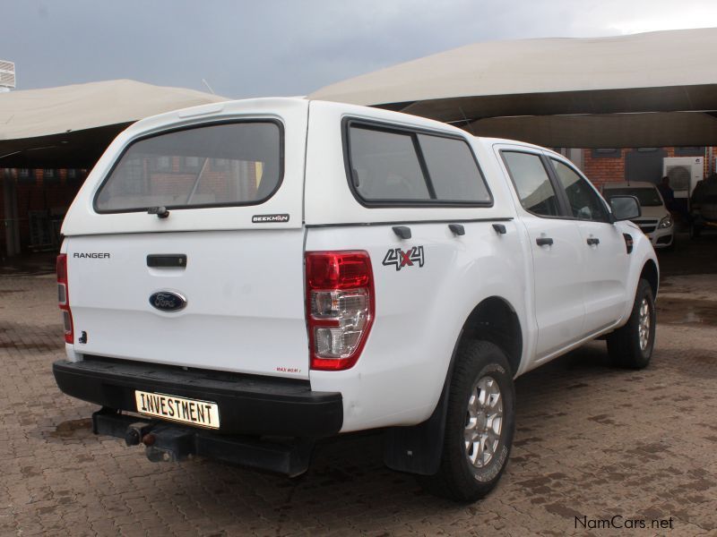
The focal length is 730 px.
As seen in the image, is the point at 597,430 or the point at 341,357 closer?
the point at 341,357

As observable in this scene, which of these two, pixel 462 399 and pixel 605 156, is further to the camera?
pixel 605 156

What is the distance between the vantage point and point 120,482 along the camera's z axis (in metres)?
4.09

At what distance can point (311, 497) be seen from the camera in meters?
3.81

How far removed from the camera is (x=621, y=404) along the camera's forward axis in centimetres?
527

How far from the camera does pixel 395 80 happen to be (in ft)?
47.1

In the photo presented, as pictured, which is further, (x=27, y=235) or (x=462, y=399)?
(x=27, y=235)

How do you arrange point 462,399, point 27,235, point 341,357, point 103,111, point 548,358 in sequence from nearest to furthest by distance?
point 341,357
point 462,399
point 548,358
point 103,111
point 27,235

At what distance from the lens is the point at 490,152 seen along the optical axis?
4.27 meters

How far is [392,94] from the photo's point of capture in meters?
13.6

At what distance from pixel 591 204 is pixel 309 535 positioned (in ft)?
10.9

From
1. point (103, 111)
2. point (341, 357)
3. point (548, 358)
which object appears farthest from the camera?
point (103, 111)

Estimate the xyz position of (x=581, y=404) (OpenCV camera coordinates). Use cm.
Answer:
(163, 99, 534)

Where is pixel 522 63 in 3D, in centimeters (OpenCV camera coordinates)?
(299, -374, 1330)

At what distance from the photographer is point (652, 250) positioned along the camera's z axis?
6.33 meters

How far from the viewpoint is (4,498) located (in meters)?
3.86

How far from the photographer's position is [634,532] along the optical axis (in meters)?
3.28

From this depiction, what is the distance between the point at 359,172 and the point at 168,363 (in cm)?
121

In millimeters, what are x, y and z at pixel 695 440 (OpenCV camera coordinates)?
(2050, 1051, 4453)

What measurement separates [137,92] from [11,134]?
9.24 feet

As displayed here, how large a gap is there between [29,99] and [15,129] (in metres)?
4.49

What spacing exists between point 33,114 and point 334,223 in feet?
50.4

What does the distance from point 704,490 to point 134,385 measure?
9.37 ft
